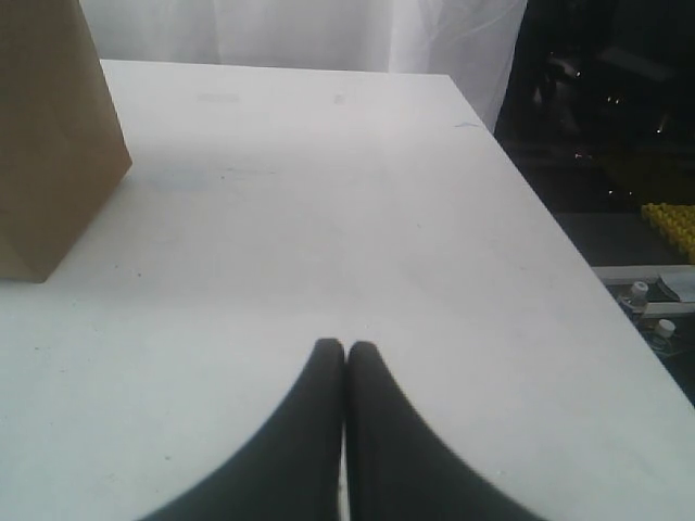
### The surface at (x=474, y=126) or the surface at (x=279, y=293), which one's closer?
surface at (x=279, y=293)

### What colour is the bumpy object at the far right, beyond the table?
Yellow

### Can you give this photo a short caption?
A mostly bare white tabletop

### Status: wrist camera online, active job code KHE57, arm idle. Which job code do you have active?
KHE57

### quick q: the spot at (x=49, y=142) under 0.2 m from the cam? (yes/no)
No

### distance from the surface at (x=279, y=293) to the spot at (x=49, y=142), in metres? Number only.
0.17

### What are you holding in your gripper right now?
Nothing

### Tell me how far into the scene the surface at (x=491, y=433) sits, measured from the camera. (in metres) Number only.
0.29

